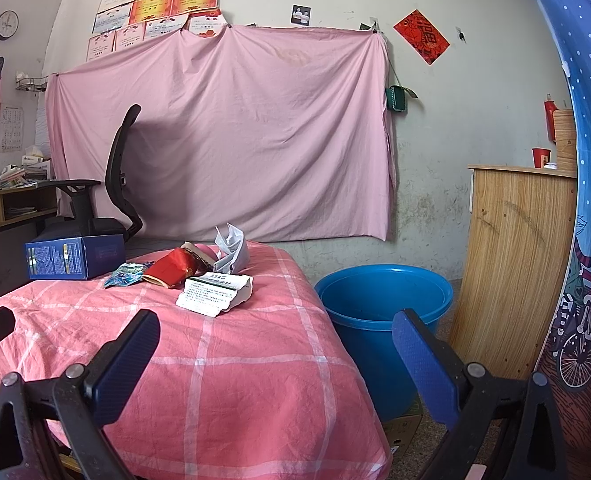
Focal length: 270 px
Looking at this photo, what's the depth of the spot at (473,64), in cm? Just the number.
129.1
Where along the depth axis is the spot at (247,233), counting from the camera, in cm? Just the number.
132.3
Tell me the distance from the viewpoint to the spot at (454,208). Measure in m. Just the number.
1.497
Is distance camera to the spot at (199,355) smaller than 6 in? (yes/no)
No.
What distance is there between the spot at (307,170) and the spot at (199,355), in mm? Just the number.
1161
